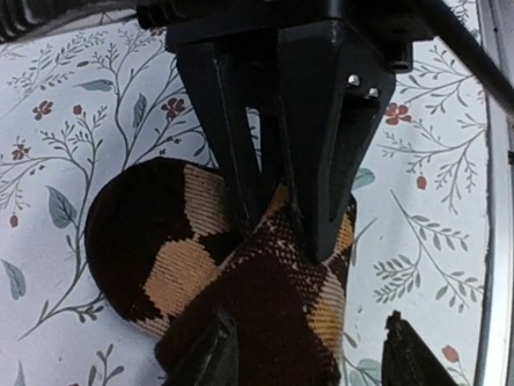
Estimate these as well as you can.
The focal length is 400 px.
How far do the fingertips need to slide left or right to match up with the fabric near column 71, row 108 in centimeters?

left 15

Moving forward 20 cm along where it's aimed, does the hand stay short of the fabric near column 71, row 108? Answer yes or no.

No

